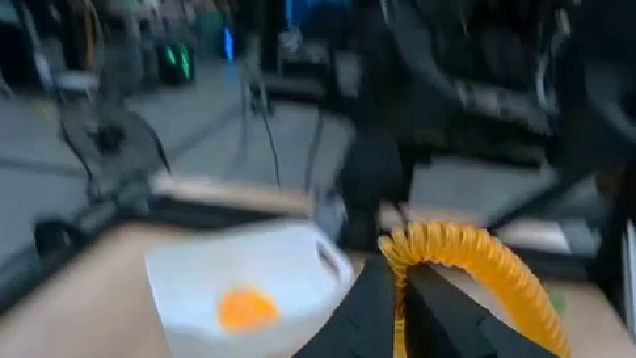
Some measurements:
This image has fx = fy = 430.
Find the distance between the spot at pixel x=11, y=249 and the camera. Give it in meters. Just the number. 2.10
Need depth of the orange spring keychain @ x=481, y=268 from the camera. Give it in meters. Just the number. 0.10
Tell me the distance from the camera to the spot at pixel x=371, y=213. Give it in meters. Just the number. 0.62
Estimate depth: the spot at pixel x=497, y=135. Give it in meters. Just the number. 0.25
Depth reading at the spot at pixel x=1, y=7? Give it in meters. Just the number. 3.99
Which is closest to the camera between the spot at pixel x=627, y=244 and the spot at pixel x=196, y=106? spot at pixel x=627, y=244
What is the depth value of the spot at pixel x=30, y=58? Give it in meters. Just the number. 4.18
